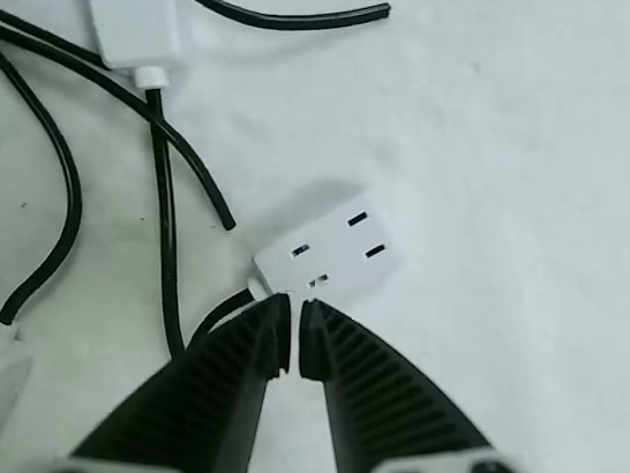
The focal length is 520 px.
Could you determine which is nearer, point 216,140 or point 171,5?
point 171,5

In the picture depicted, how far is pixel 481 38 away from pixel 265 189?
9.1 cm

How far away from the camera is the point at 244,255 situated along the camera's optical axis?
7.73 inches

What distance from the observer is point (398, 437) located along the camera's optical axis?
87 millimetres

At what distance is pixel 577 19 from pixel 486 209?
6.9 centimetres

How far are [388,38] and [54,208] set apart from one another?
0.138 metres

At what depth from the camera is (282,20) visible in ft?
0.584

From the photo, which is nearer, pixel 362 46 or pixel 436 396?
pixel 436 396

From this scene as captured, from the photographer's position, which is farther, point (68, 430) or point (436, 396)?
point (68, 430)

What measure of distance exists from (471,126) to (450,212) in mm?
31

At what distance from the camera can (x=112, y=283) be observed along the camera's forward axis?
0.664 ft

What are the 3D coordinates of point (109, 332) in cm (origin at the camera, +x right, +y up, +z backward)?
(-8.1, -3.8, -20.5)

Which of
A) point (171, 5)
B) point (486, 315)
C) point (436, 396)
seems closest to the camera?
point (436, 396)

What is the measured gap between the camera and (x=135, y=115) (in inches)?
7.58

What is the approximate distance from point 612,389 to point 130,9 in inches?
8.31

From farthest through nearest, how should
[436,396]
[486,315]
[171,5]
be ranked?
[486,315]
[171,5]
[436,396]

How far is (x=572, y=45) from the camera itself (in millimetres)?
177

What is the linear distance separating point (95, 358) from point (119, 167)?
0.076 m

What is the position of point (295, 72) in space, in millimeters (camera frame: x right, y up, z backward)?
(-7, 58, -186)

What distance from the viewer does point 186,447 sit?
0.276ft

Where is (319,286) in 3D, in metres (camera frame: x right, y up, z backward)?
(0.001, -0.017, -0.175)

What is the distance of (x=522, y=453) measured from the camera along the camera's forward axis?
19.7cm

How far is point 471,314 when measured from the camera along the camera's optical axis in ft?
0.629
